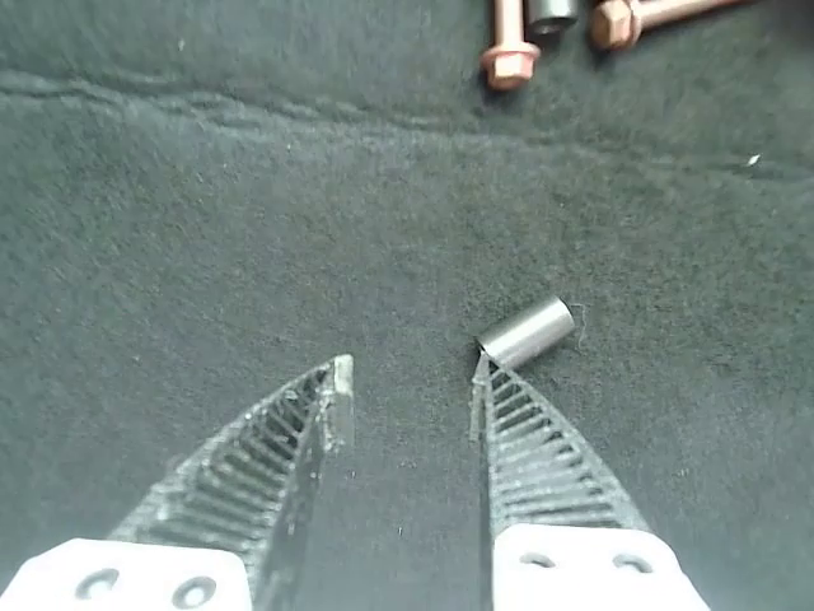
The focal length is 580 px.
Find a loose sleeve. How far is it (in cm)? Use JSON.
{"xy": [524, 331], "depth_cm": 20.7}
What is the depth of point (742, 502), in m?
0.238
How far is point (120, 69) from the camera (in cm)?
20.1
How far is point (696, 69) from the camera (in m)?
0.216
